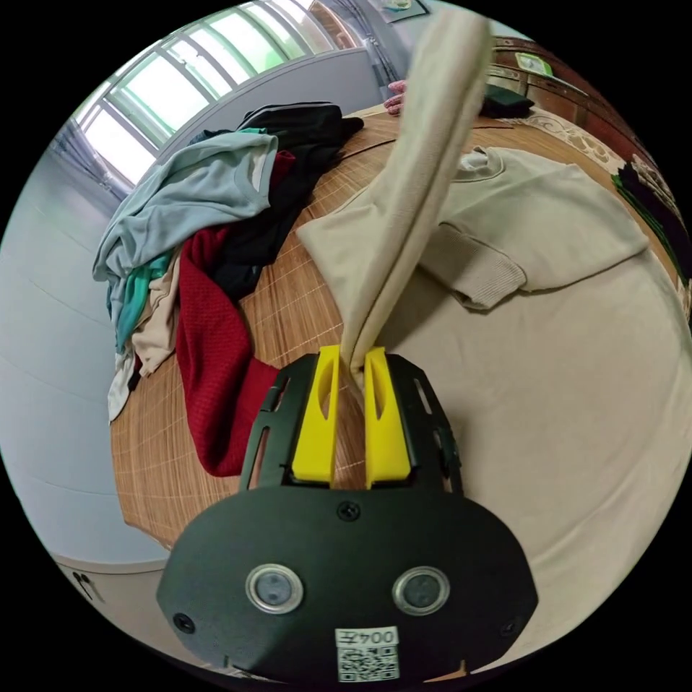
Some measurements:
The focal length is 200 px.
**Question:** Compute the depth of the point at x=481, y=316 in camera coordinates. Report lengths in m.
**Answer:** Maybe 0.193 metres.

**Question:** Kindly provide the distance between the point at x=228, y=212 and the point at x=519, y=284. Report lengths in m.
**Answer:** About 0.514 metres apart.

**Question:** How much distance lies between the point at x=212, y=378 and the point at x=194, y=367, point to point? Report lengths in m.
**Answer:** 0.093 metres

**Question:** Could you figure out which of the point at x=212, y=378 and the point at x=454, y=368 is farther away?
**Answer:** My answer is the point at x=212, y=378.

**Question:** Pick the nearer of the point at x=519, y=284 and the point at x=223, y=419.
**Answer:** Looks like the point at x=519, y=284.

